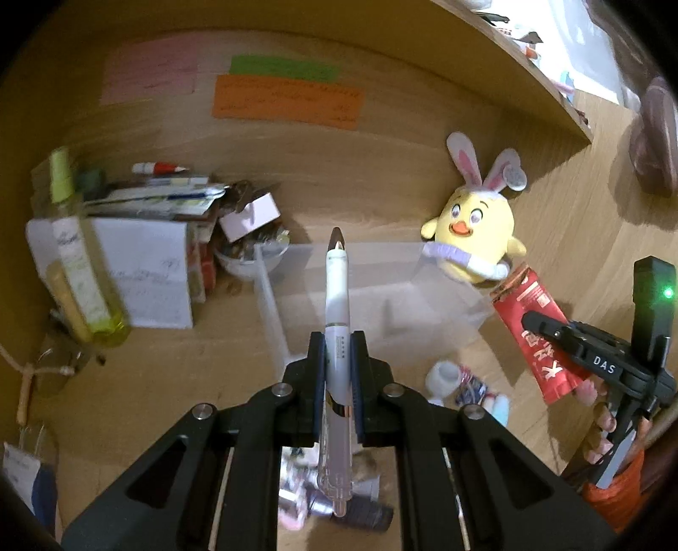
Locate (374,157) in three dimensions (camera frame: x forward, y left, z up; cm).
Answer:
(39.0, -5.7, 19.0)

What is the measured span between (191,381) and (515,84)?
54.0 centimetres

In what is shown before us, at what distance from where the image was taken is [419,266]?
0.406m

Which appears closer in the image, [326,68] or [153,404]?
[153,404]

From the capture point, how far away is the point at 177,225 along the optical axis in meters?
0.197

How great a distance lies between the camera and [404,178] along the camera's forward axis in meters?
0.432

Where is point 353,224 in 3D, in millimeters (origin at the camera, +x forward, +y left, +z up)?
(454, -24, 90)

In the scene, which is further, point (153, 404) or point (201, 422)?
point (153, 404)

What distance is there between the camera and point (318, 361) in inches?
3.75

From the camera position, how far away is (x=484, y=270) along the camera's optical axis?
37.6 centimetres

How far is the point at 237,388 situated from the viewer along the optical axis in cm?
22.4

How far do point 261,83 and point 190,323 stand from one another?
12.45 inches

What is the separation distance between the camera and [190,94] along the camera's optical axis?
0.777ft

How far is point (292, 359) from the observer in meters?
0.180

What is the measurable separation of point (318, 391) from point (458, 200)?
44.4cm

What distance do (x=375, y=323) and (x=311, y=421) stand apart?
27.6 cm

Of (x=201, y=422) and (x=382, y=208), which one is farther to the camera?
(x=382, y=208)

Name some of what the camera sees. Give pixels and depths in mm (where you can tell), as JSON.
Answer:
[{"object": "red packet", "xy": [518, 302], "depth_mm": 208}, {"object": "bowl", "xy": [246, 259], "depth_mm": 306}, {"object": "dark bottle", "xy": [365, 515]}, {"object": "green spray bottle", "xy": [72, 250]}, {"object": "white cap", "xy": [443, 375], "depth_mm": 254}, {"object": "white pen", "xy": [337, 293], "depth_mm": 124}]
